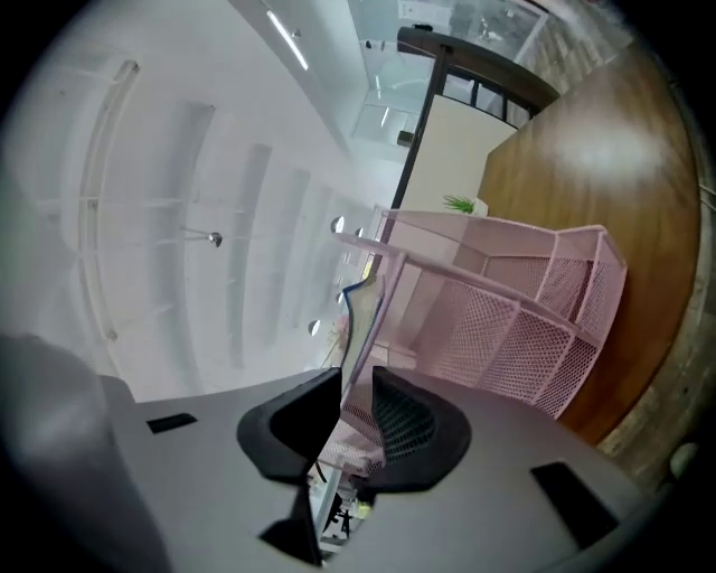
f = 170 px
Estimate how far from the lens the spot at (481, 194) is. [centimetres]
Somewhere near 45.8 cm.
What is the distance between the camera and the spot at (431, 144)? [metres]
It's 0.516 m away.
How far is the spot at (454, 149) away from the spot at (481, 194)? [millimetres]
Looks like 214 mm.
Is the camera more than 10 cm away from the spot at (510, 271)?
yes
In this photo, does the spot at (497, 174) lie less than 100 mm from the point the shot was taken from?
no
